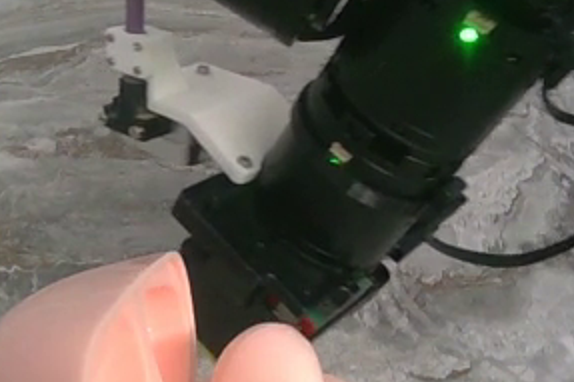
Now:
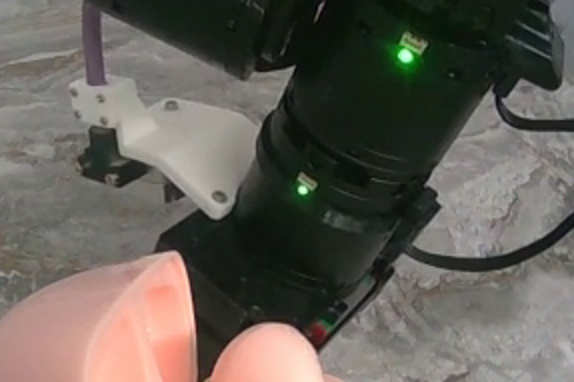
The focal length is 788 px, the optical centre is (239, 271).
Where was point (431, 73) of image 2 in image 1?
moved
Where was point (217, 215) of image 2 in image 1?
moved
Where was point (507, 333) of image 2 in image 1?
[510, 328]
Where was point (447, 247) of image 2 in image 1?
[453, 240]
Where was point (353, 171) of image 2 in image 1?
moved
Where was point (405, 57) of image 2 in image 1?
moved
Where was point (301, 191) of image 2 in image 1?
moved
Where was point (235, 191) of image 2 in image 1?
moved
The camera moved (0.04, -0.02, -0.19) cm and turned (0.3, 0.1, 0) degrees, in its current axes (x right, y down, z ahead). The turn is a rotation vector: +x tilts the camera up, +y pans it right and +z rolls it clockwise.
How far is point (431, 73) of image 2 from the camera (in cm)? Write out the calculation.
Same point in image 1: it moved, so can't triangulate
Depth by eye: about 21.6 cm
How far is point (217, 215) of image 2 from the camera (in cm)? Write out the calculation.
Same point in image 1: it moved, so can't triangulate
Depth by eye: about 28.9 cm
